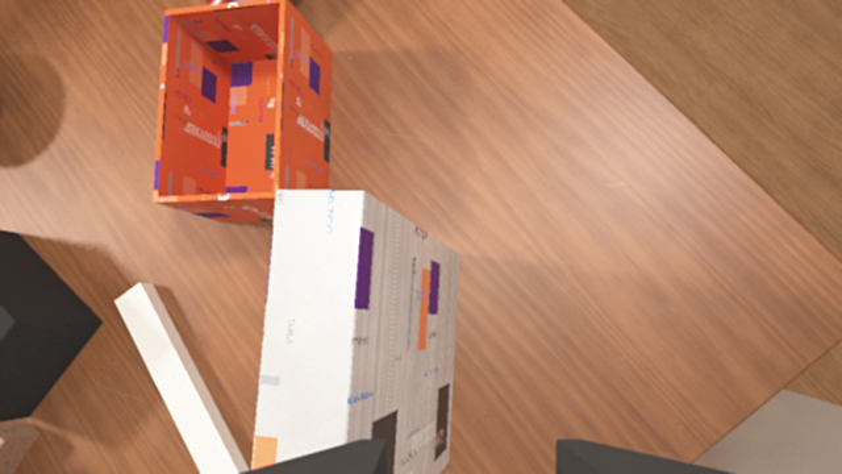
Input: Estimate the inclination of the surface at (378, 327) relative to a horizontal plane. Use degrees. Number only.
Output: 90
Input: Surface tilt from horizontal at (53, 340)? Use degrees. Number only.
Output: 90
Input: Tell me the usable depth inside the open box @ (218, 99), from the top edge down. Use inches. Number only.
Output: 3.3
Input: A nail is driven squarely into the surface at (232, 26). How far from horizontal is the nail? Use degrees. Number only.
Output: 0
